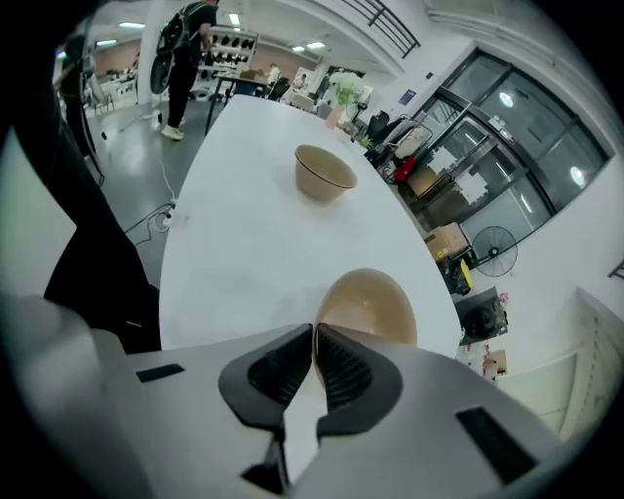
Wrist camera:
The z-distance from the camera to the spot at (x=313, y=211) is 10.1 in.
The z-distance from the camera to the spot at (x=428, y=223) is 119.1 in.
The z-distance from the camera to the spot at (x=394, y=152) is 106.5 in.
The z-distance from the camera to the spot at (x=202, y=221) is 6.3 in.
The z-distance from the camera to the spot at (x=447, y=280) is 75.8 in.
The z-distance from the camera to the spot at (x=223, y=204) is 7.3 in.
